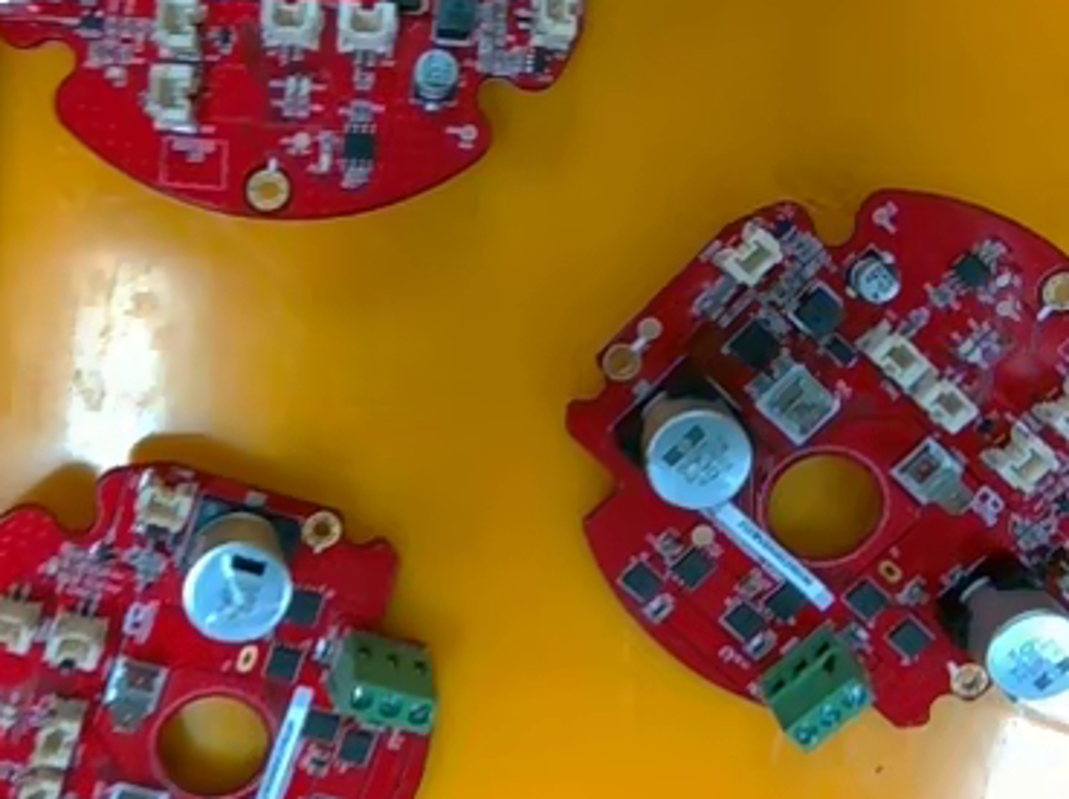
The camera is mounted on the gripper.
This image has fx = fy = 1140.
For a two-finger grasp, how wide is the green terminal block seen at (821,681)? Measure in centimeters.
1.7 cm

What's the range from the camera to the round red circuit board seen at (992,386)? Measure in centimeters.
18.1 cm

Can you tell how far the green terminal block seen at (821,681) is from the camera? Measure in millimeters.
187 mm

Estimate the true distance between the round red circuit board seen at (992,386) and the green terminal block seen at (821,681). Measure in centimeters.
5.5 cm

